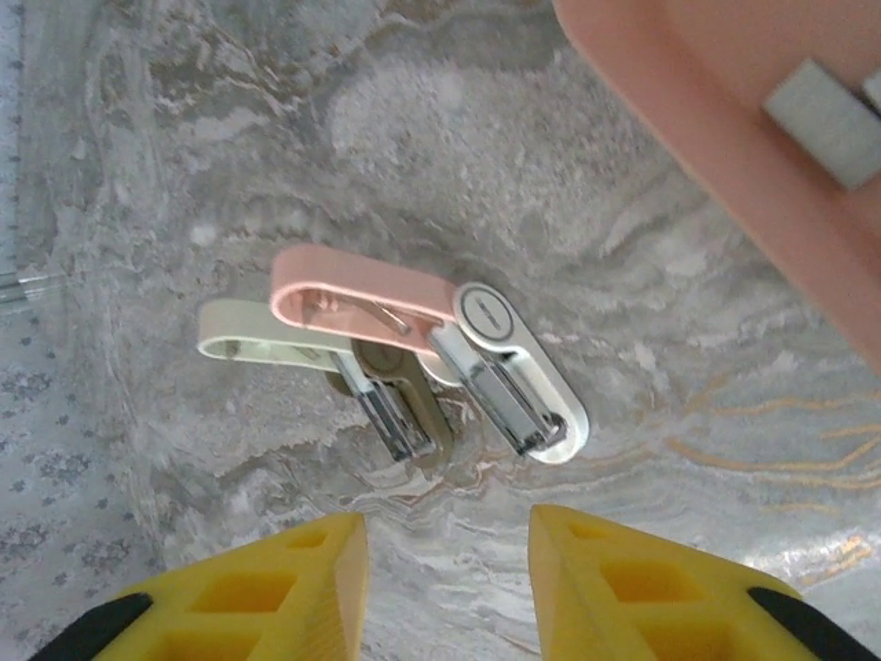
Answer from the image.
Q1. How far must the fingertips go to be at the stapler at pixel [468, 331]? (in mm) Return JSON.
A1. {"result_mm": 82}

